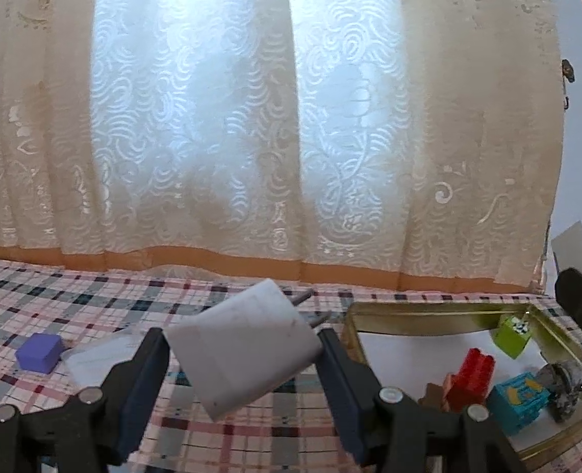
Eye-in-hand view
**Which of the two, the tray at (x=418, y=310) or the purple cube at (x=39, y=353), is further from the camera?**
the tray

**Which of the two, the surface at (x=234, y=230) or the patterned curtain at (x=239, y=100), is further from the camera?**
the surface at (x=234, y=230)

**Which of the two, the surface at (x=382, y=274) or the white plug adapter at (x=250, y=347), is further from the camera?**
the surface at (x=382, y=274)

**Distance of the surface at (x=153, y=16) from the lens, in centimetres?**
31.0 cm

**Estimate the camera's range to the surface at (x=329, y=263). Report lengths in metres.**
0.434 m

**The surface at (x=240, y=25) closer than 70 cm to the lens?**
yes

